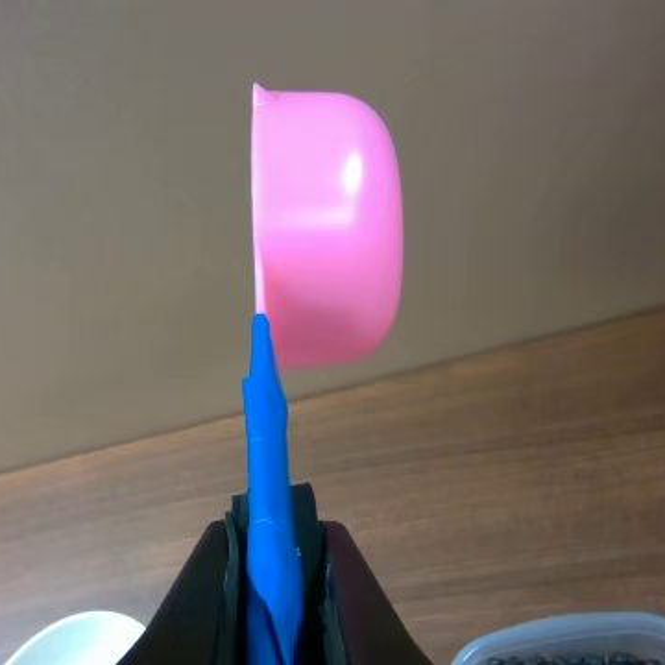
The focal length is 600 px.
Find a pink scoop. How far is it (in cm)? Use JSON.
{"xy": [320, 156], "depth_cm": 13.4}
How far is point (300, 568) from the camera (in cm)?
7.8
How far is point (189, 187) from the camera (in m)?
0.48
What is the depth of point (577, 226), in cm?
52.2
